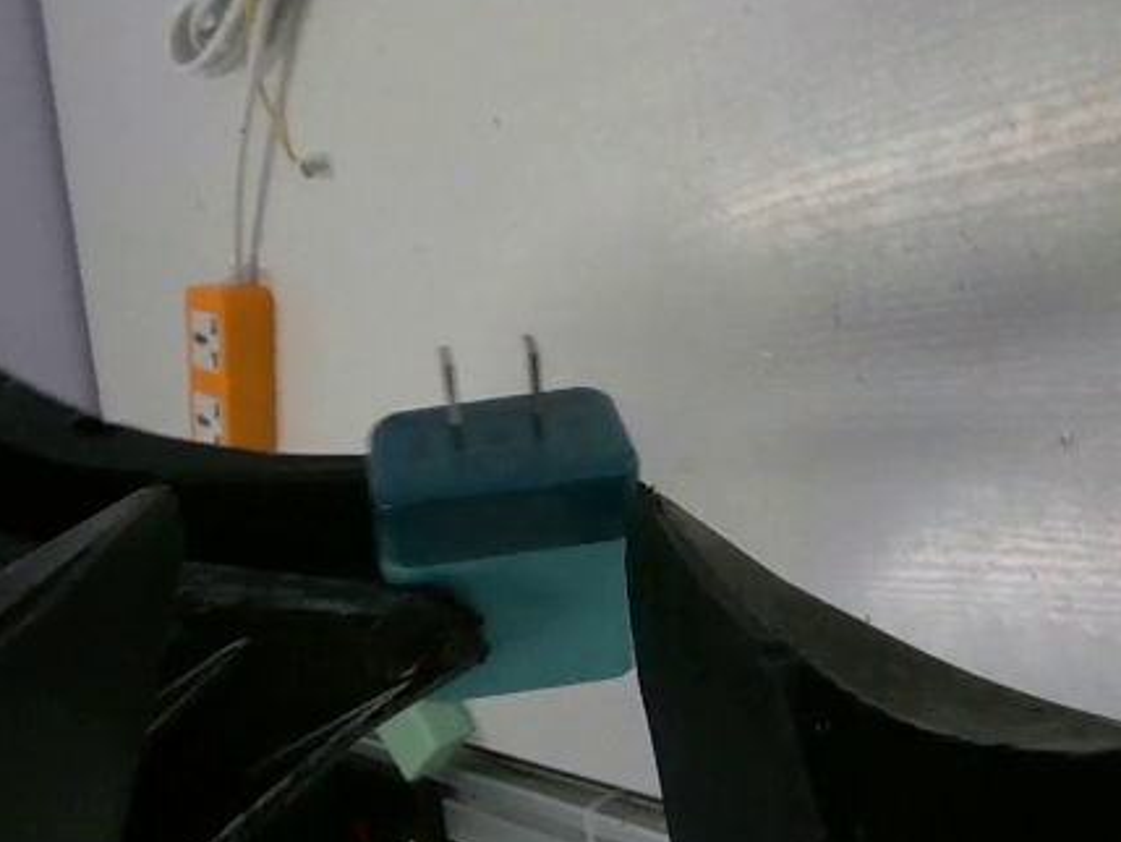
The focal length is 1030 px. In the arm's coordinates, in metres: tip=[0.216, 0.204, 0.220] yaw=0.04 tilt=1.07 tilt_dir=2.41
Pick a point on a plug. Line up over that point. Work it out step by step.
Plug: at (503, 498)
Going straight down, the gripper lands at: (1049, 356)
Offset right in the image ≈ 0.009 m (as if seen from straight overhead; perspective puts the point's pixel left of the landing spot)
Offset up in the image ≈ 0.003 m
Image right, in the arm's axes = (cos(yaw), sin(yaw)) = (cos(0.04), sin(0.04)) = (0.999, 0.040)
Image up, in the arm's axes = (-sin(yaw), cos(yaw)) = (-0.040, 0.999)
Move = offset right * image right + offset up * image up = 0.009 * (0.999, 0.040) + 0.003 * (-0.040, 0.999) = (0.009, 0.003) m
Goal = tip + move = (0.216, 0.204) + (0.009, 0.003) = (0.225, 0.207) m
Distance to move = sqrt(0.009^2 + 0.003^2) = 0.009 m
Already lined up (within 0.02 m)? 0.009 < 0.02, so yes
